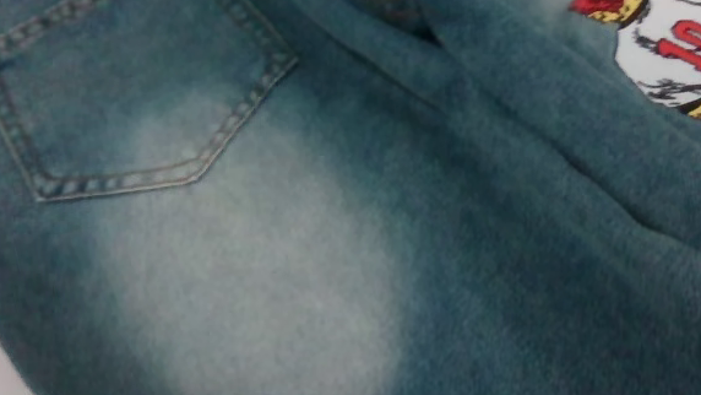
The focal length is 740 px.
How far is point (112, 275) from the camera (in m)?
0.287
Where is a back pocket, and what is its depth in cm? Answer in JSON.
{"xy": [119, 91], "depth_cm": 32.8}
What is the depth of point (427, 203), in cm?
27.8
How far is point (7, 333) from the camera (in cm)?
28.5
